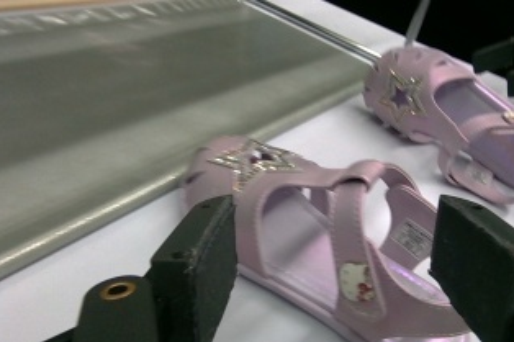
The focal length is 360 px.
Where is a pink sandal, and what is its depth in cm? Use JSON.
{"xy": [308, 256], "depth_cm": 19.5}
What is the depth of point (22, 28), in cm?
31.8
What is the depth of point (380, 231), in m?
0.231
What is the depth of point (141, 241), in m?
0.192
